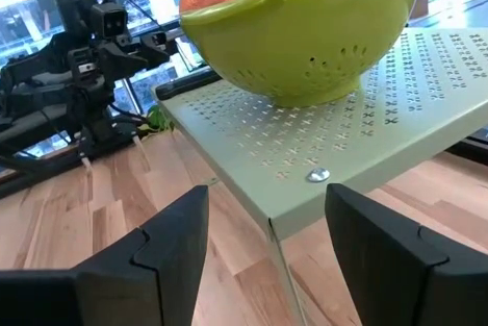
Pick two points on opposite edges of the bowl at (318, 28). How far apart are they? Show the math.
True span ≈ 10.9 cm
Edges: (211, 66), (408, 17)
Span in the image = √((408 - 211)² + (66 - 17)²) = 203 px
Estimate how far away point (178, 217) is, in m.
0.079
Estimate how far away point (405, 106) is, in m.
0.178
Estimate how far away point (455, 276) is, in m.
0.053
